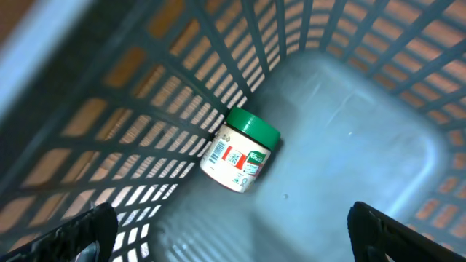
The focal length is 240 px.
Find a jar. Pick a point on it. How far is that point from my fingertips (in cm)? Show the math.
Where the fingertips would meet: at (231, 215), depth ≈ 9.5 cm
Jar: at (235, 157), depth ≈ 25.1 cm
Ahead = object depth - fingertip depth = 25.1 - 9.5 = 15.6 cm
Right of the fingertips ≈ 0.3 cm
Down from the fingertips ≈ -0.6 cm
Straight-line distance = √(ahead² + right² + down²) = √(15.6² + 0.3² + (-0.6)²) = 15.6 cm
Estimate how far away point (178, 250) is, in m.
0.32
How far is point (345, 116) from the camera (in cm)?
29.8
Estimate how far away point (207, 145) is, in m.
0.30
